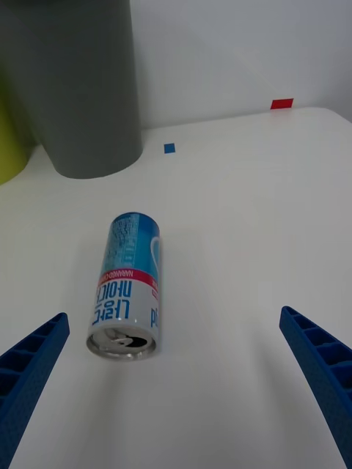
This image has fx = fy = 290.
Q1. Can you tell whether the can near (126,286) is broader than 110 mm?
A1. no

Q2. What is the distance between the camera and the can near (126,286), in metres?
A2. 0.223 m

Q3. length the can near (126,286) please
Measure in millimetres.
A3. 135 mm

